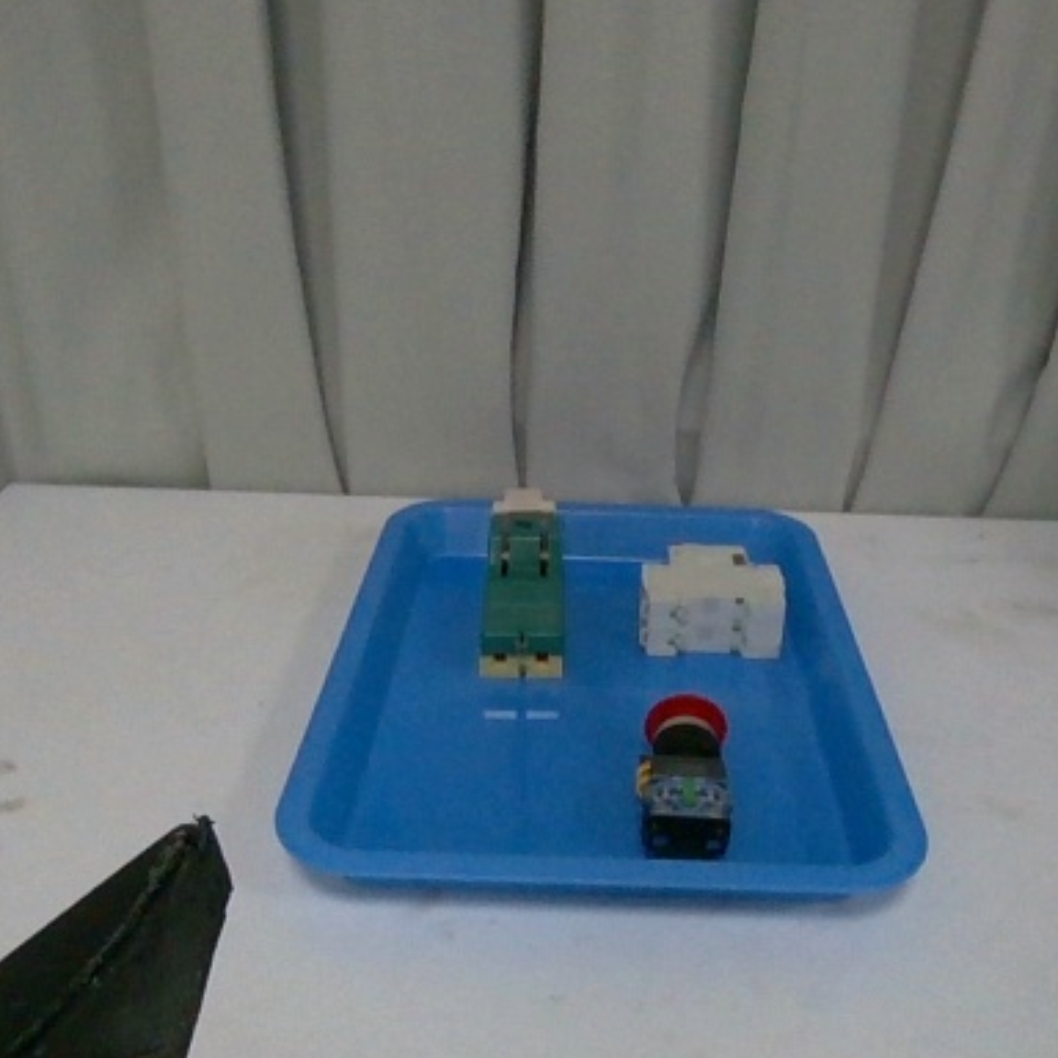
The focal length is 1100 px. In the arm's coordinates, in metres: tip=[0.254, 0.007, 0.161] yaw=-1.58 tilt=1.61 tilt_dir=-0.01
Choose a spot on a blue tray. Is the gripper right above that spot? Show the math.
Blue tray: at (439, 772)
Spot straight below the gripper: below the image
Offset right in the image ~ -0.056 m
Offset up in the image ~ 0.335 m
Image right, in the arm's axes = (cos(yaw), sin(yaw)) = (cos(-1.58), sin(-1.58)) = (-0.009, -1.000)
Image up, in the arm's axes = (-sin(yaw), cos(yaw)) = (1.000, -0.009)
Move = offset right * image right + offset up * image up = -0.056 * (-0.009, -1.000) + 0.335 * (1.000, -0.009) = (0.336, 0.053) m
Target = tip + move = (0.254, 0.007) + (0.336, 0.053) = (0.590, 0.060) m
Length of the move = sqrt(0.336**2 + 0.053**2) = 0.340 m
Lined up (within 0.02 m)? 0.340 >= 0.02, so no
